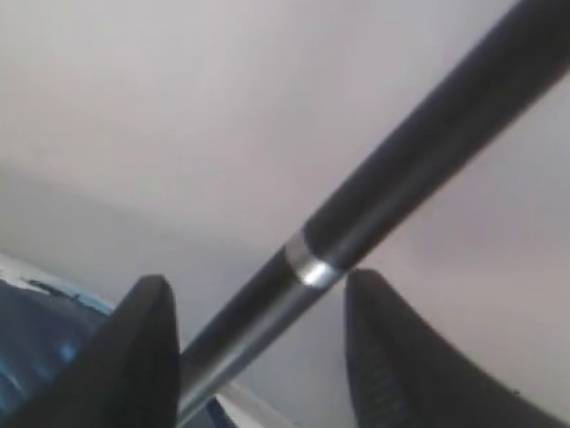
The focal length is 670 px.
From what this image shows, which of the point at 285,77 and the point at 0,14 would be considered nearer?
the point at 285,77

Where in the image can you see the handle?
(452, 109)

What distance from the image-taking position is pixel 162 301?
109 mm

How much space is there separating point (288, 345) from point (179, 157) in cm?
5.4

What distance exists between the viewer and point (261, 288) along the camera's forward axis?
0.12 meters

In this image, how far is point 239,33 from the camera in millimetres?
137

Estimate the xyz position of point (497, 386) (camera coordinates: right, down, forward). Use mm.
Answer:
(25, 20, 84)

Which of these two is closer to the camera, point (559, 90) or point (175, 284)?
point (559, 90)

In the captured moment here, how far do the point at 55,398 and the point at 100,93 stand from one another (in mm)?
101

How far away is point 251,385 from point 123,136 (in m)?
0.07

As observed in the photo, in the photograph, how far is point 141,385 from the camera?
94 millimetres

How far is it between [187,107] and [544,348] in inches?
3.53

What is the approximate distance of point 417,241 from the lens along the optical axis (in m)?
0.14

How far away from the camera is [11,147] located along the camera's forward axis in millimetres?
195

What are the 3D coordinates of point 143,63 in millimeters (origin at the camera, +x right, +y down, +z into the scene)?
(-33, -35, 154)

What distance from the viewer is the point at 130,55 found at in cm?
15.5

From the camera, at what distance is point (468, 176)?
0.417ft

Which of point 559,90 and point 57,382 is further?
point 559,90
